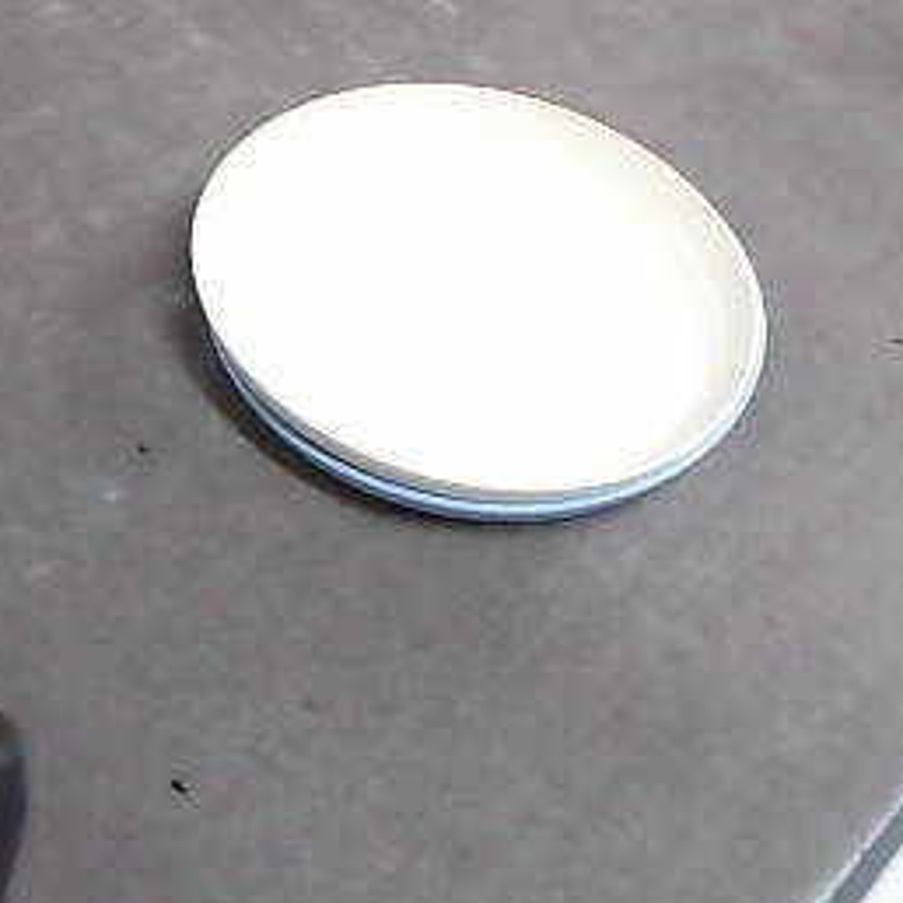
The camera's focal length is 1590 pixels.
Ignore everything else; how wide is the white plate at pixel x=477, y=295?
19.7 cm.
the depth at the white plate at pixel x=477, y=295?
57.7 cm.
